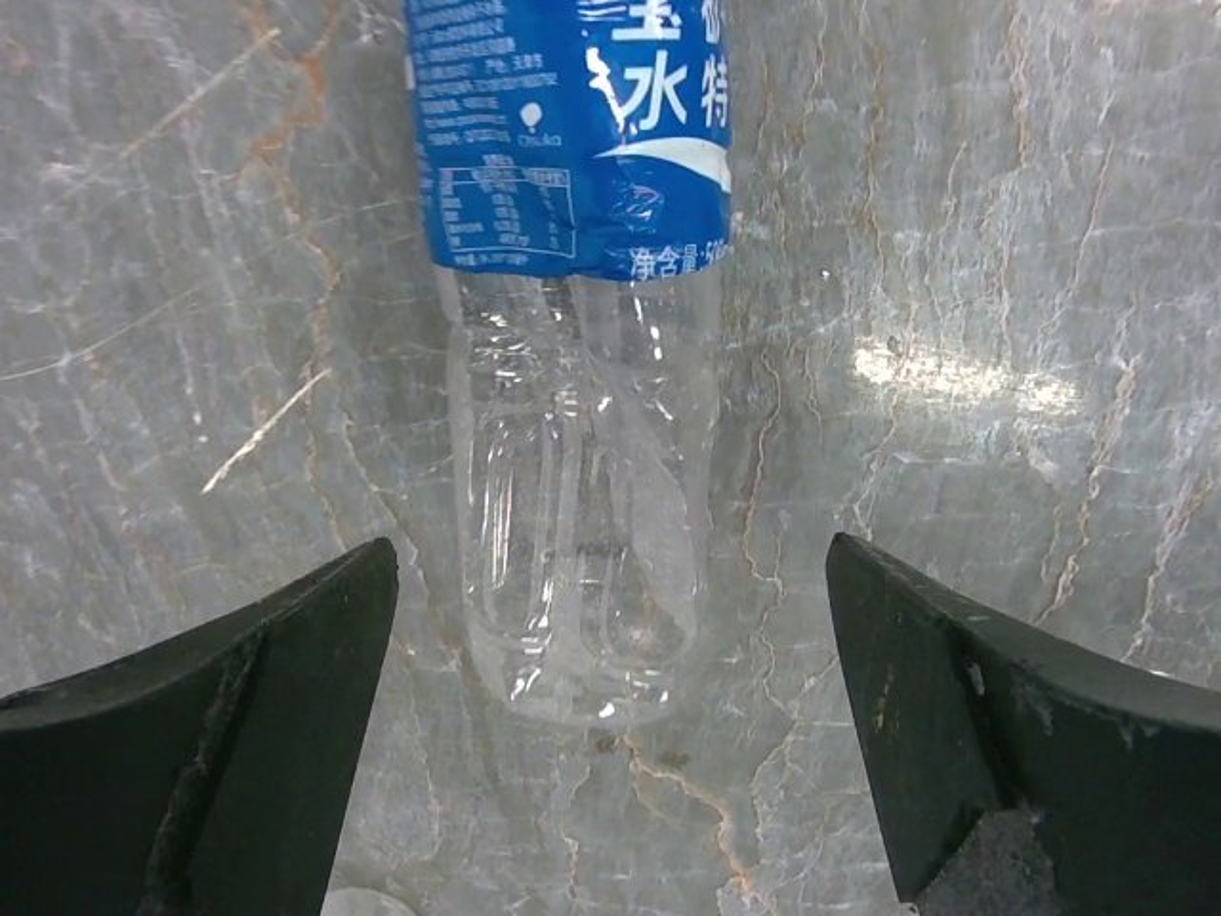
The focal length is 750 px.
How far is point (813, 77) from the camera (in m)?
0.175
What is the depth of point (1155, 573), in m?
0.212
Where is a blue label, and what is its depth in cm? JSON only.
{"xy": [575, 115], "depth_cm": 12.8}
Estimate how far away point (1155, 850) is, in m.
0.061
